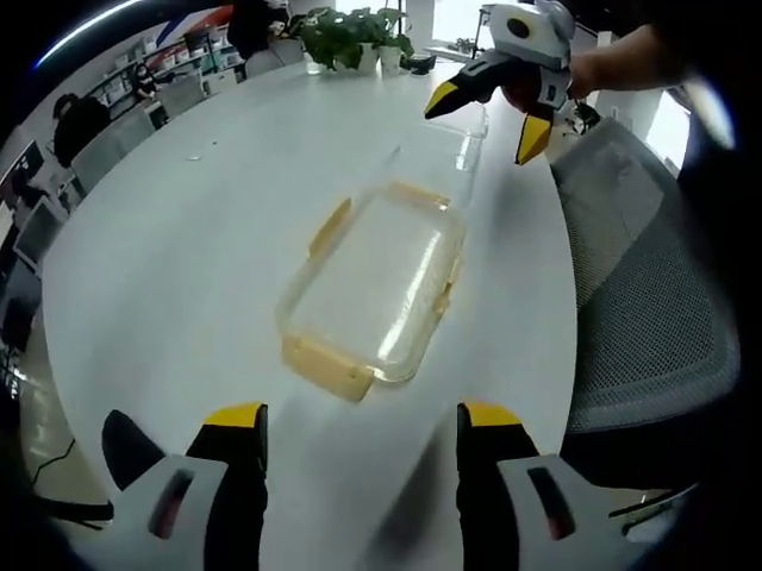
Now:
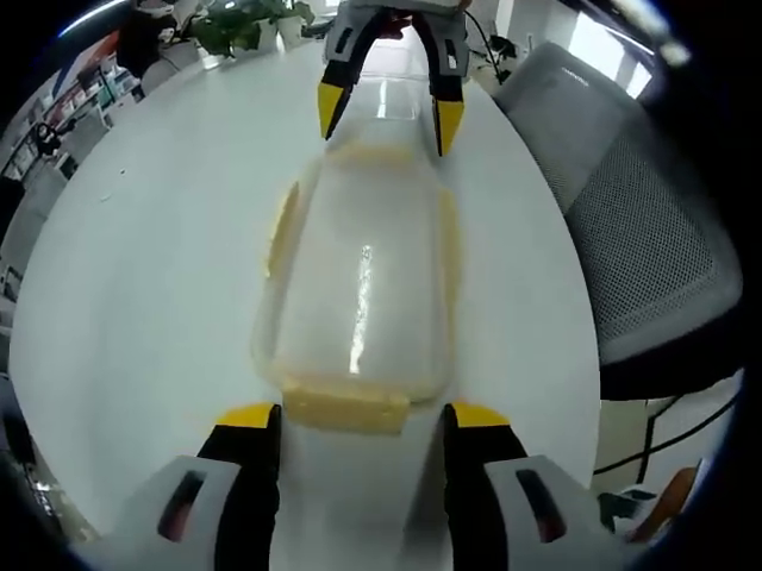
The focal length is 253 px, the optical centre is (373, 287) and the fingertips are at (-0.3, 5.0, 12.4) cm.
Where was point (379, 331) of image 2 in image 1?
[373, 319]
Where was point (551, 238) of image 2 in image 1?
[555, 296]
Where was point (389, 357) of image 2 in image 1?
[373, 340]
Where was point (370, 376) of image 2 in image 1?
[352, 348]
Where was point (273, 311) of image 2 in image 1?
[303, 283]
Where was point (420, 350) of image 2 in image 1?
[399, 342]
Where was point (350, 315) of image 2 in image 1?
[357, 303]
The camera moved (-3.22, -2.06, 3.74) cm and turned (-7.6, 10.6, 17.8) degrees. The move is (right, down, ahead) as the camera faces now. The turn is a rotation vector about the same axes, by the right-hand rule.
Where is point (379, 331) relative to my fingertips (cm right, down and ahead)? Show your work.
Same point in image 1: (373, 319)
Lens distortion: small
Corrected for the turn = (373, 319) rotated by (7.6, -10.6, -17.8) degrees = (331, 292)
Parallax in x = 331 - 379 = -48 px
Pixels from centre = 331 - 373 = -42 px
Depth = (focal length * move right - pixels from centre * move ahead) / parallax = (253 * (-3.22) - (-42) * 3.74) / (-48) = (-814.66 - (-157.08)) / (-48) = -657.58 / (-48) = 13.7 cm
Right of the camera = (x - centre x) * depth / focal length = (379 - 373) * 13.7 / 253 = 0.3 cm
Down from the camera = (y - centre y) * depth / focal length = (331 - 287) * 13.7 / 253 = 2.4 cm
From the fingertips = (right, down, depth) - fingertips = (0.3, 2.4, 13.7) - (-0.3, 5.0, 12.4) = (0.6, -2.6, 1.3) cm
Between the fingers? no
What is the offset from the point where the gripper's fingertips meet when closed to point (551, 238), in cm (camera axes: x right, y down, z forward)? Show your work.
Same point in image 1: (555, 296)
Lens distortion: large, but it has little effect on this depth
Corrected for the turn = (555, 296) rotated by (7.6, -10.6, -17.8) degrees = (484, 219)
Parallax in x = 484 - 551 = -67 px
Pixels from centre = 484 - 373 = 111 px
Depth = (focal length * move right - pixels from centre * move ahead) / parallax = (253 * (-3.22) - 111 * 3.74) / (-67) = (-814.66 - 415.14) / (-67) = -1229.8 / (-67) = 18.4 cm
Right of the camera ~ 16.1 cm
Down from the camera ~ -4.5 cm
From the fingertips = (right, down, depth) - fingertips = (16.1, -4.5, 18.4) - (-0.3, 5.0, 12.4) = (16.4, -9.5, 6.0) cm
Between the fingers? no
